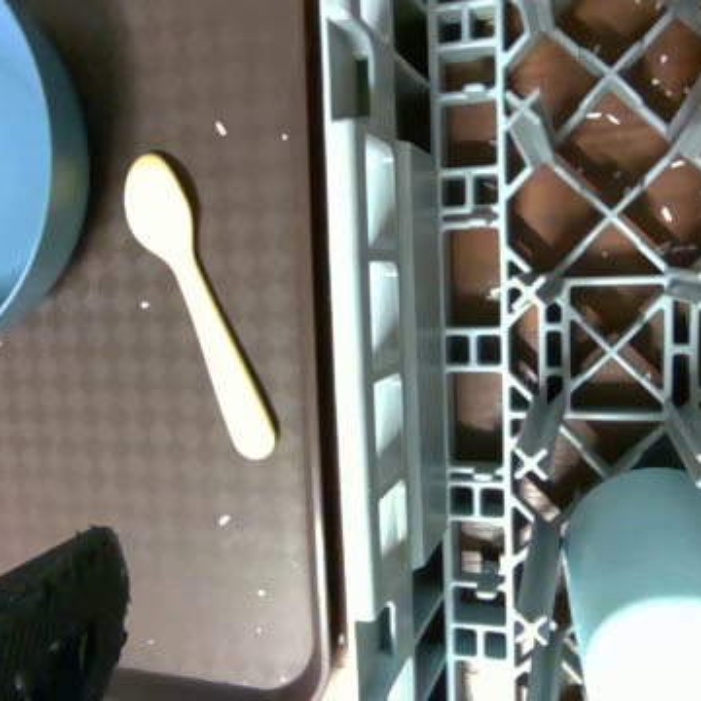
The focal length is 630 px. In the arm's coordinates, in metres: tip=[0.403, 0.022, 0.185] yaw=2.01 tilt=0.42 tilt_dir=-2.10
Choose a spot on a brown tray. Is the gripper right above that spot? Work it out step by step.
Brown tray: pixel (47, 435)
Going straight down, the gripper lands at: (522, 408)
Error right in the image ≈ -0.266 m
Error up in the image ≈ -0.036 m
Image right, in the arm's axes = (cos(yaw), sin(yaw)) = (cos(2.01), sin(2.01)) = (-0.425, 0.905)
Image up, in the arm's axes = (-sin(yaw), cos(yaw)) = (-0.905, -0.425)
Move = error right · image right + error up · image up = -0.266 · (-0.425, 0.905) + (-0.036) · (-0.905, -0.425) = (0.146, -0.225) m
Target = tip + move = (0.403, 0.022) + (0.146, -0.225) = (0.549, -0.203) m
Length of the move = √(0.146² + (-0.225)²) = 0.268 m
Lined up (within 0.02 m)? 0.268 ≥ 0.02, so no
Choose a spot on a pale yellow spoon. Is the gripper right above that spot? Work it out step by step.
Pale yellow spoon: pixel (154, 203)
Going straight down, the gripper lands at: (522, 408)
Error right in the image ≈ -0.185 m
Error up in the image ≈ 0.087 m
Image right, in the arm's axes = (cos(yaw), sin(yaw)) = (cos(2.01), sin(2.01)) = (-0.425, 0.905)
Image up, in the arm's axes = (-sin(yaw), cos(yaw)) = (-0.905, -0.425)
Move = error right · image right + error up · image up = -0.185 · (-0.425, 0.905) + 0.087 · (-0.905, -0.425) = (0.000, -0.204) m
Target = tip + move = (0.403, 0.022) + (0.000, -0.204) = (0.403, -0.182) m
Length of the move = √(0.000² + (-0.204)²) = 0.204 m
Lined up (within 0.02 m)? 0.204 ≥ 0.02, so no
